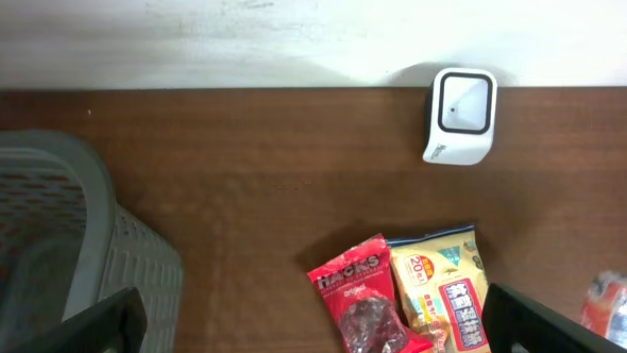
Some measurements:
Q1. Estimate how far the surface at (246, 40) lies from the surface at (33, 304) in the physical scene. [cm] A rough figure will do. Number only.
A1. 46

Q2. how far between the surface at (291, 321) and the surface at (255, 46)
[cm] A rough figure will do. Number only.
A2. 40

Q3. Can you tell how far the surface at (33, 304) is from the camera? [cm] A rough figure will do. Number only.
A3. 46

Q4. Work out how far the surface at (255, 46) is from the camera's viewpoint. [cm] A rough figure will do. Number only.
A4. 51

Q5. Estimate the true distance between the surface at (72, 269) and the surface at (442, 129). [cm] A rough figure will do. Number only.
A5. 56

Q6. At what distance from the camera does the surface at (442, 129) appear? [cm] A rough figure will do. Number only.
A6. 49

